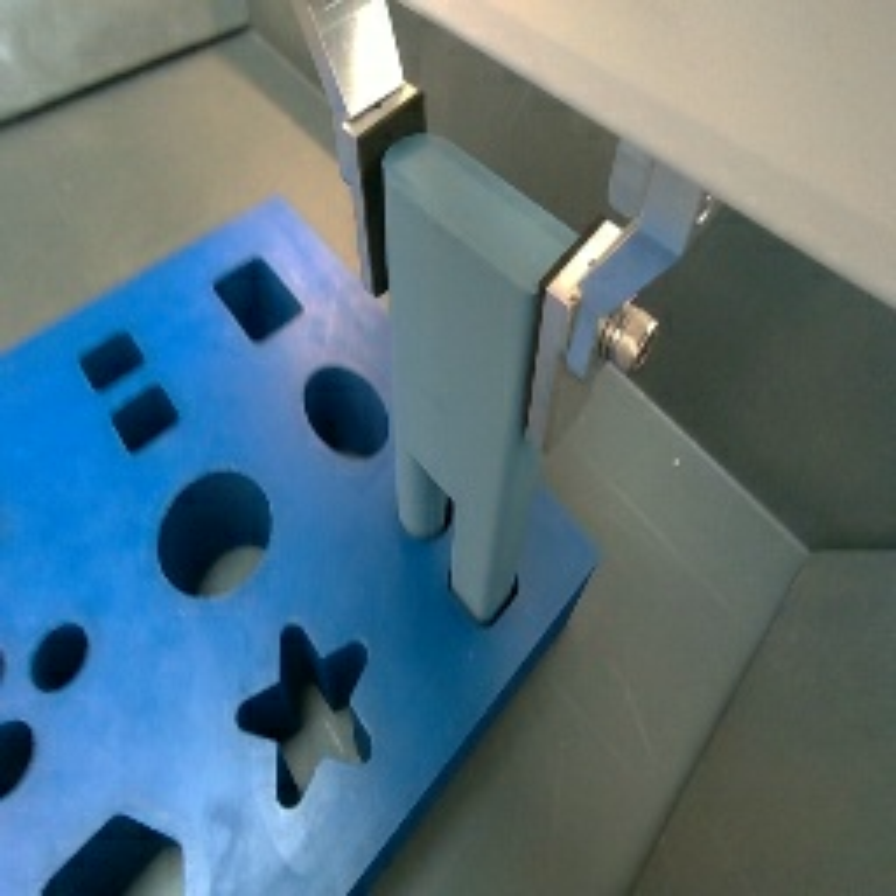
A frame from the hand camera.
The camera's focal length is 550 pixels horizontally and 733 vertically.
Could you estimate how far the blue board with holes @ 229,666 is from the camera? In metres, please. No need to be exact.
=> 0.19
